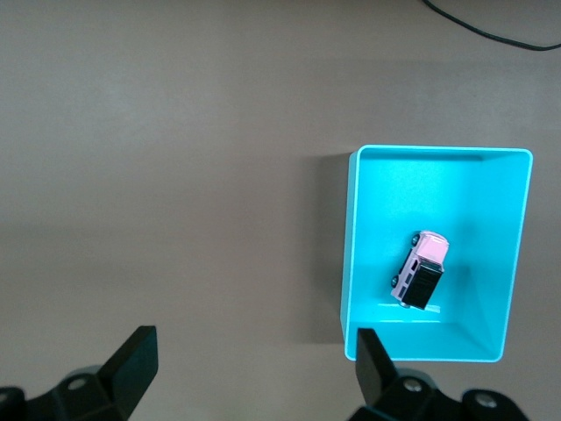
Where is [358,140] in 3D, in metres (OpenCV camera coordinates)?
(0.120, -0.111, 0.532)

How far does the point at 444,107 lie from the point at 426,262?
24.2 centimetres

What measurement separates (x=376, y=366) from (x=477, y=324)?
0.507 meters

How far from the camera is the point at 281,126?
0.528m

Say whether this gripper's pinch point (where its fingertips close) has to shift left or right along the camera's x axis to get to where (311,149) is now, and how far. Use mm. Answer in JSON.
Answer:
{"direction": "right", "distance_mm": 56}

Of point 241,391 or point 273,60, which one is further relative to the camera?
point 241,391

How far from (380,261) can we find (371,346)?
45.2 centimetres

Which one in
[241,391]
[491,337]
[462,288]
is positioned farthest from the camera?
[241,391]

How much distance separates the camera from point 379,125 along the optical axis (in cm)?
52.8

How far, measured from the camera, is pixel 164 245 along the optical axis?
0.560 metres

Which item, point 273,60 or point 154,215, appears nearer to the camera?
point 273,60

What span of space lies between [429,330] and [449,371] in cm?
11.0

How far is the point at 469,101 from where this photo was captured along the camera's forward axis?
52.2cm

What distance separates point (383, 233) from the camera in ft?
1.814

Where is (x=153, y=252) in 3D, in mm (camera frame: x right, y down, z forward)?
(-214, 67, 562)

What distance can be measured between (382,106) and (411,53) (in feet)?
0.288

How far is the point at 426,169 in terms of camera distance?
21.08 inches

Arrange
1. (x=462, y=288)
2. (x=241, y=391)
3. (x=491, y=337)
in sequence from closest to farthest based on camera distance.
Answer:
(x=491, y=337) → (x=462, y=288) → (x=241, y=391)

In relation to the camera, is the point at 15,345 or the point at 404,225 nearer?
the point at 404,225

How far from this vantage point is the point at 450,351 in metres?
0.496

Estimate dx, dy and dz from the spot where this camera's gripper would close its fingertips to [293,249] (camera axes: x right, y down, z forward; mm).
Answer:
(28, 2, 395)

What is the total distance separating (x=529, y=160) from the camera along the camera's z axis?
43.3cm

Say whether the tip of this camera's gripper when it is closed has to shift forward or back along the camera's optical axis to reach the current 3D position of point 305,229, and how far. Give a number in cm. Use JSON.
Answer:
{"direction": "forward", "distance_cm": 39.0}

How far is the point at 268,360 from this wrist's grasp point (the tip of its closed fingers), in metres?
0.472

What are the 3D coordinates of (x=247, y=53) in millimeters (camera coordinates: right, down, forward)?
(-53, -240, 511)

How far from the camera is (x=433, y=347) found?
50.5cm

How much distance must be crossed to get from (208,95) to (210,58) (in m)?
0.054
